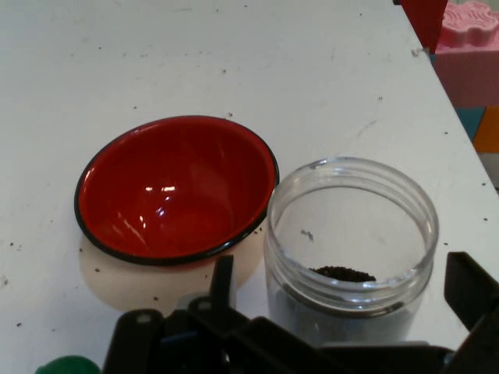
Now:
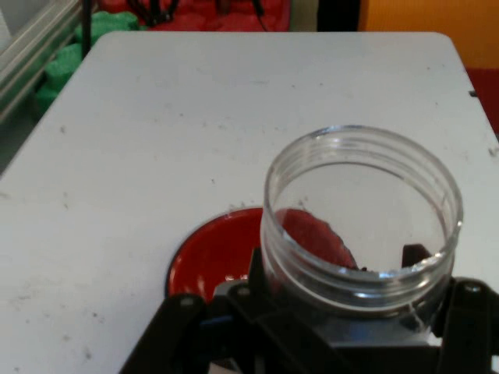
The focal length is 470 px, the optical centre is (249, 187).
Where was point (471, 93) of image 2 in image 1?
[395, 2]
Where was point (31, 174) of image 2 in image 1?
out of view
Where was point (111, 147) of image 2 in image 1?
[25, 85]
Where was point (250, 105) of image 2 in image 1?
[173, 32]
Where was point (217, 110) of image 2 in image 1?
[138, 39]
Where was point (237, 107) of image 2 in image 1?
[159, 35]
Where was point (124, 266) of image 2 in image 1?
[42, 195]
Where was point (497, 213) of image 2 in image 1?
[419, 107]
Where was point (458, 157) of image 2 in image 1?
[383, 62]
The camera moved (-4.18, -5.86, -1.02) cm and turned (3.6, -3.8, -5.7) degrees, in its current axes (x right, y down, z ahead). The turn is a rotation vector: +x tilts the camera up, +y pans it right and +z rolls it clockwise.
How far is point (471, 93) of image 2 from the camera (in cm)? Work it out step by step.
In image 1: (395, 2)
Lens distortion: small
With the camera's turn undone = (395, 2) rotated by (-3.6, 3.8, 5.7) degrees = (443, 48)
Shift in y = 48 - 93 = -45 px
Pixels from centre = 48 - 187 = -139 px
Depth = (focal length * move down - pixels from centre * move ahead) / shift = (470 * (-5.86) - (-139) * (-1.02)) / (-45) = (-2754.2 - 141.78) / (-45) = -2895.98 / (-45) = 64.4 cm
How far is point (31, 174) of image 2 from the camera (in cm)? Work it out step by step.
In image 1: out of view, so can't triangulate
Estimated depth ~ 56.4 cm
